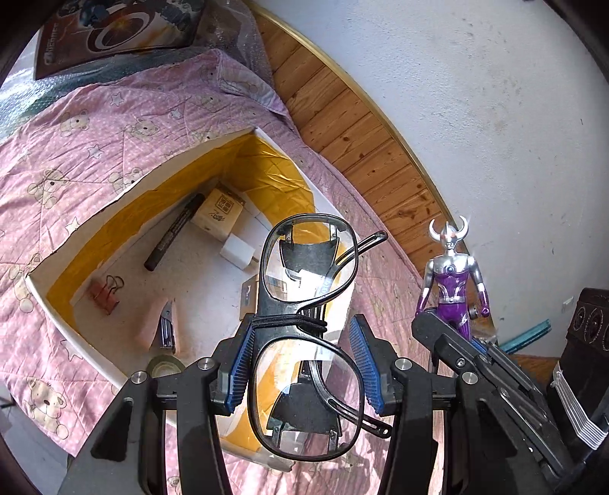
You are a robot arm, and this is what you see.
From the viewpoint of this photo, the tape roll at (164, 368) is 8 inches away.
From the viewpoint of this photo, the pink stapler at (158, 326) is 8 inches away.
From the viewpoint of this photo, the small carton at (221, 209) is 12 inches away.
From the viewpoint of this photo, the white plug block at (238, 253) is 12 inches away.
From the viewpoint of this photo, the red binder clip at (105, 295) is 7 inches away.
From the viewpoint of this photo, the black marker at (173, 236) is 10 inches away.
